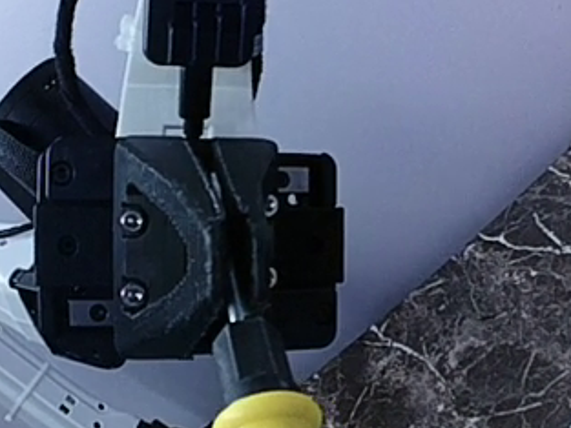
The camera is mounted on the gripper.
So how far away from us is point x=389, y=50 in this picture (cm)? 67.9
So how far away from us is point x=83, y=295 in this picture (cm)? 19.8
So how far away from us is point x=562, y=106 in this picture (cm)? 73.9
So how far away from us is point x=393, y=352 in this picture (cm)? 63.0
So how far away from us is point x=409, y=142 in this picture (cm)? 70.3
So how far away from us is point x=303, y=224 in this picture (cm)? 22.2
